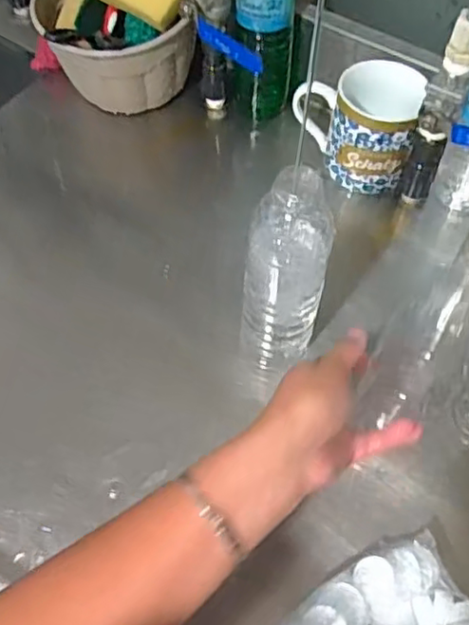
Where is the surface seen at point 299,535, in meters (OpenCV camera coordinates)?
(0.052, 0.177, 0.504)

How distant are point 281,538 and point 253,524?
0.175m

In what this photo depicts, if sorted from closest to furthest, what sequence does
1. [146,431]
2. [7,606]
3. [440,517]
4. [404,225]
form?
[7,606]
[440,517]
[146,431]
[404,225]

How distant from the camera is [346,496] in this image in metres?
0.509

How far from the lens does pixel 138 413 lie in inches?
22.57

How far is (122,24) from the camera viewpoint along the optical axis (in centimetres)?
70.8

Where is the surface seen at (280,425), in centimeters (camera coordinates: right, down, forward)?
(2.6, 6.4, 35.8)

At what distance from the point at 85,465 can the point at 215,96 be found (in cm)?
43.1

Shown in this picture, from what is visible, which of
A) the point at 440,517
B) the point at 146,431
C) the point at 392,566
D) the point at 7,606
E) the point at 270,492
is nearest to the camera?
the point at 7,606

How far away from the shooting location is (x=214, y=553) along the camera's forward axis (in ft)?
1.101

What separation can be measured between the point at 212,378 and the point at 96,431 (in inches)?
4.58

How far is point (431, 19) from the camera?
0.694 meters

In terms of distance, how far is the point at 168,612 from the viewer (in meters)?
0.319

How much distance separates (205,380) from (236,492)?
255 millimetres

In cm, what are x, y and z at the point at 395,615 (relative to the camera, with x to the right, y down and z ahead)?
(11.2, 21.2, 44.4)

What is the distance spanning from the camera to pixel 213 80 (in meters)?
0.706

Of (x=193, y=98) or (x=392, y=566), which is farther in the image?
(x=193, y=98)

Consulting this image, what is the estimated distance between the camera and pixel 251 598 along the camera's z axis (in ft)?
1.612

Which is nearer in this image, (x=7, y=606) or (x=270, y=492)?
(x=7, y=606)

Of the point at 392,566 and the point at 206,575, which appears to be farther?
the point at 392,566

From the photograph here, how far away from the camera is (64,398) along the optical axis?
0.576 m

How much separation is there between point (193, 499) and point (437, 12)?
1.968ft

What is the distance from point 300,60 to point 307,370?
45.3 cm
